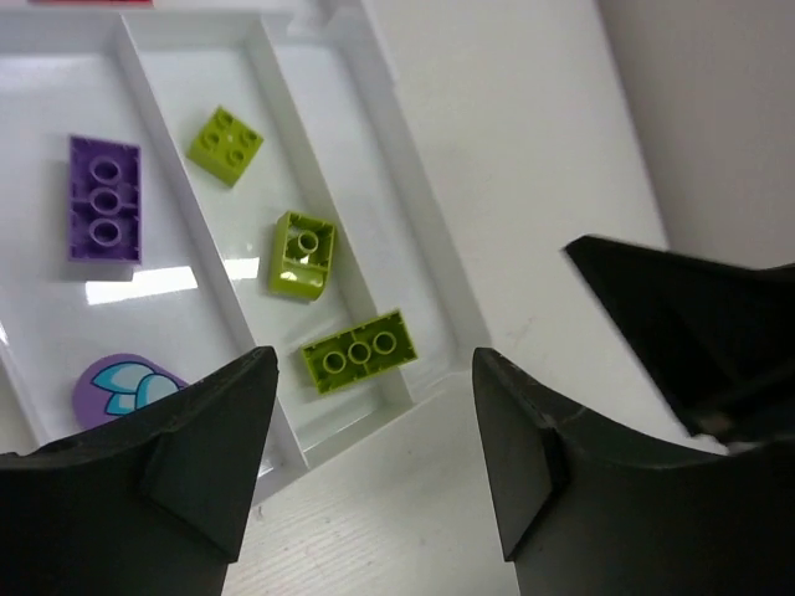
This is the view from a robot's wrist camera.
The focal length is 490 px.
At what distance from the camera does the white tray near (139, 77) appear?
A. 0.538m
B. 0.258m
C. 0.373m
B.
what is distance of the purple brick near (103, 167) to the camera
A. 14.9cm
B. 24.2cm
B.
